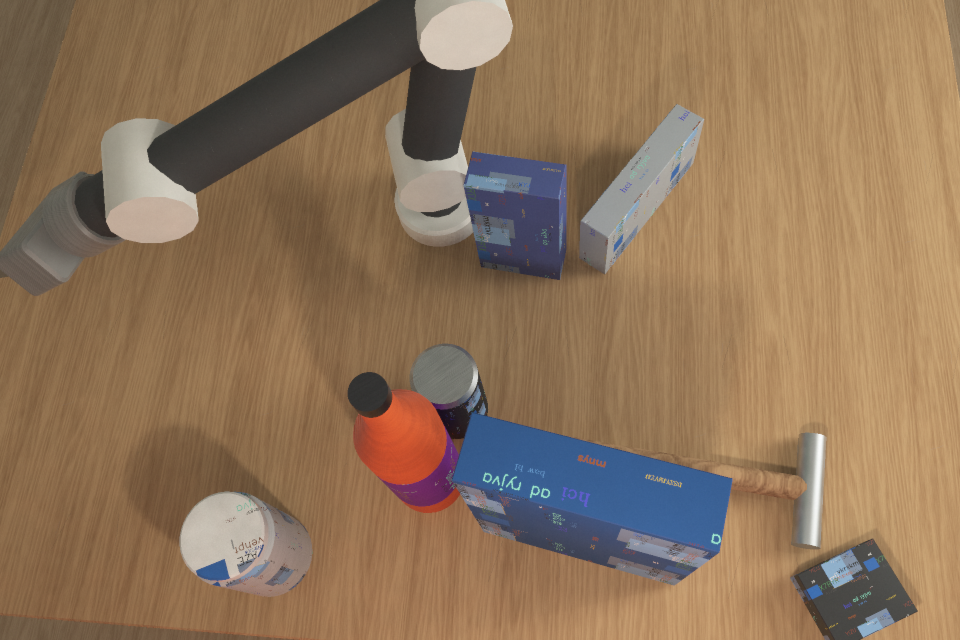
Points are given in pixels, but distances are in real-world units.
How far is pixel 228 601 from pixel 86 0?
2.821 ft

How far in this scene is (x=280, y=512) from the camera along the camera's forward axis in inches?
32.11

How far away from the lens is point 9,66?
2.07 m

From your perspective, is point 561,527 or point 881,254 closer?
point 561,527

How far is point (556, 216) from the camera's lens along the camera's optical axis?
827 mm

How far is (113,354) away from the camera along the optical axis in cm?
98.2

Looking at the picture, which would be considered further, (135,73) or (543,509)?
(135,73)

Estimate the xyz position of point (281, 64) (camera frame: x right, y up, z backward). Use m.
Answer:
(-0.170, 0.218, -0.725)

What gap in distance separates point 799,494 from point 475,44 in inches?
20.63

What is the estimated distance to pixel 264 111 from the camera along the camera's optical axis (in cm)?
72.4

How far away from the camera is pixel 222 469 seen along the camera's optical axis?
917 millimetres

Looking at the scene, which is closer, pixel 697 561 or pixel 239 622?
pixel 697 561

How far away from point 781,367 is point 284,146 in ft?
2.13

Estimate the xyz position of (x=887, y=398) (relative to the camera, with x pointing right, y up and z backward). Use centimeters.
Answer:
(42.2, -8.1, -87.9)

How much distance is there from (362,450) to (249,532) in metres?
0.13

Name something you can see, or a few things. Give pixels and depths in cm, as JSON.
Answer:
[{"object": "box", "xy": [591, 499], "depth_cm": 60.6}]

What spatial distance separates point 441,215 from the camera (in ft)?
3.17

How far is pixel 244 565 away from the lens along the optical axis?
73.0cm
